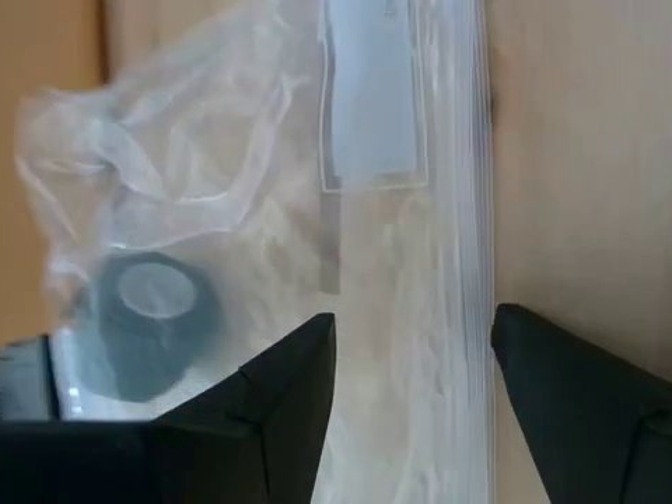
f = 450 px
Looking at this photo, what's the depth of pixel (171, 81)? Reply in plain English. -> It's roughly 8.1 in from the lens.
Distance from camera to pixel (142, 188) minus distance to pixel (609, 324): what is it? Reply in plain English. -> About 5.2 in.
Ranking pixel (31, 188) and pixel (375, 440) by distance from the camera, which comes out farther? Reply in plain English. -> Pixel (31, 188), it's more distant.
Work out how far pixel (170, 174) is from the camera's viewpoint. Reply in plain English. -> Around 8.1 in.
